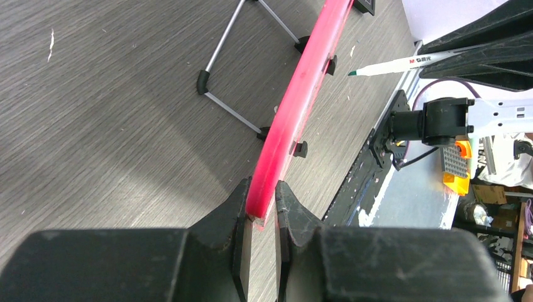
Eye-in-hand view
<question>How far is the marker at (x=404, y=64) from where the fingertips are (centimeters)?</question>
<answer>15.1 cm.</answer>
